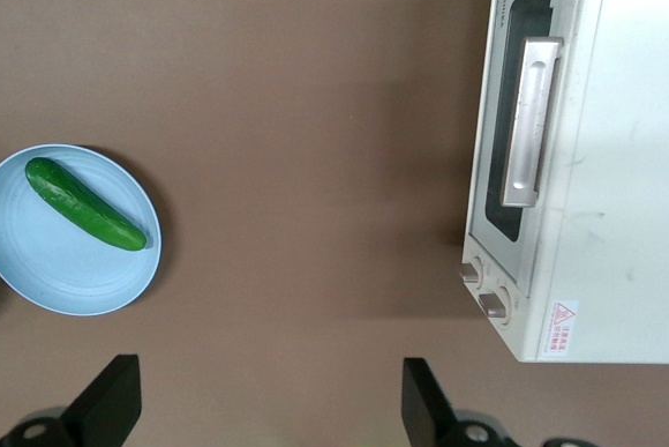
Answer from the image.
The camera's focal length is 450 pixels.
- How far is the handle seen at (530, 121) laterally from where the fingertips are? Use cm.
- About 18.3 centimetres right.
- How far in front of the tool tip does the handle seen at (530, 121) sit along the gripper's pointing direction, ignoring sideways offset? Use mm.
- 206 millimetres from the fingertips.
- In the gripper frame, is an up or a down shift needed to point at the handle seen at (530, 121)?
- The gripper should go up.
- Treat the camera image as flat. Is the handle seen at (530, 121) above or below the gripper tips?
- In the camera image, the handle seen at (530, 121) is above the gripper tips.
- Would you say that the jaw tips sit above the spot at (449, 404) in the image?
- Yes.
